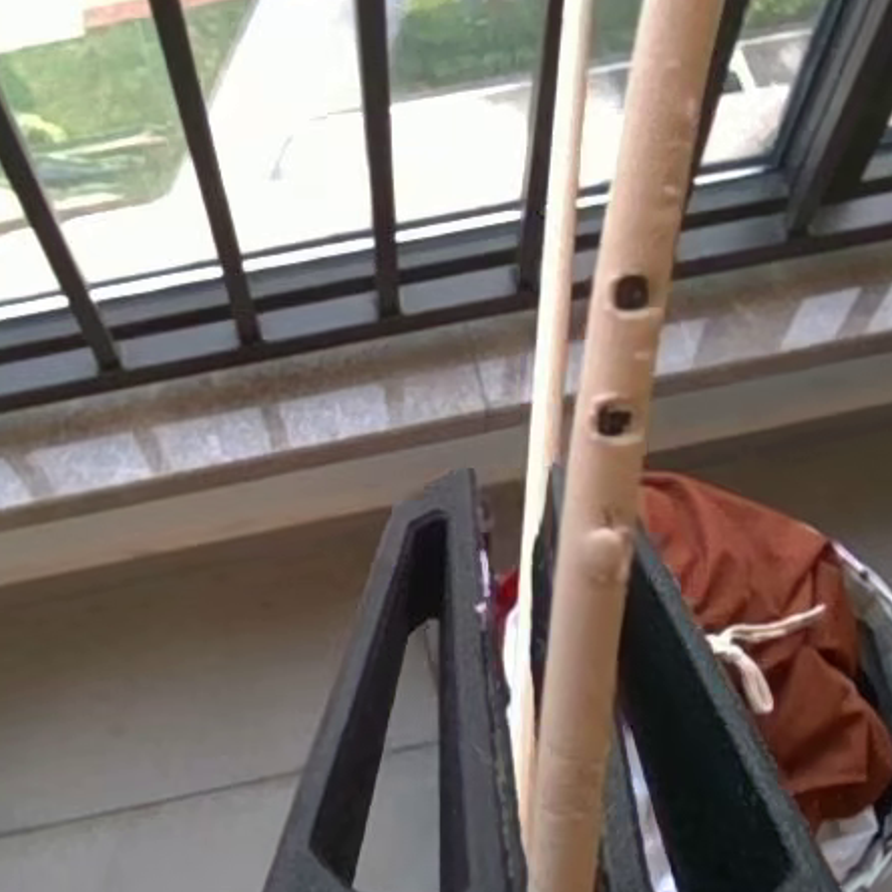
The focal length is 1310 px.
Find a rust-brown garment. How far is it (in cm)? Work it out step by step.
Pixel: (754, 561)
Opposite edges: (712, 487), (878, 799)
Apparent size = √((878 − 712)² + (799 − 487)²) = 353 px
Physical size ≈ 26.8 cm
Distance from the camera = focal length × physical size ÷ apparent size = 1310 × 26.8 ÷ 353 = 99.5 cm
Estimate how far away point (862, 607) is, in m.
1.083
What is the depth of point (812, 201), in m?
1.164
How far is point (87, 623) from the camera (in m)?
1.425
